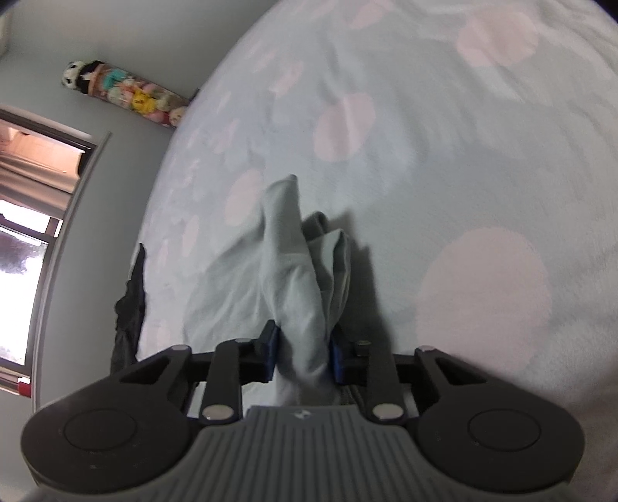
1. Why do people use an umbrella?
People use an umbrella to keep off the rain or sun.
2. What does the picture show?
A black gripper is pinching a pale grey-blue cloth over a spotted fabric surface.
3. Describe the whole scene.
A two-fingered gripper holds a pale, crumpled cloth above a light sheet with pinkish spots. The view is tilted, with a window and a dark item on the left. Near the top left is a long, colourful bundle that looks like stuffed toys.
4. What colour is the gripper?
Black
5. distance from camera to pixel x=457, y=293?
4.8 in
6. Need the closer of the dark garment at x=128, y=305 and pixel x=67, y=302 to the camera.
the dark garment at x=128, y=305
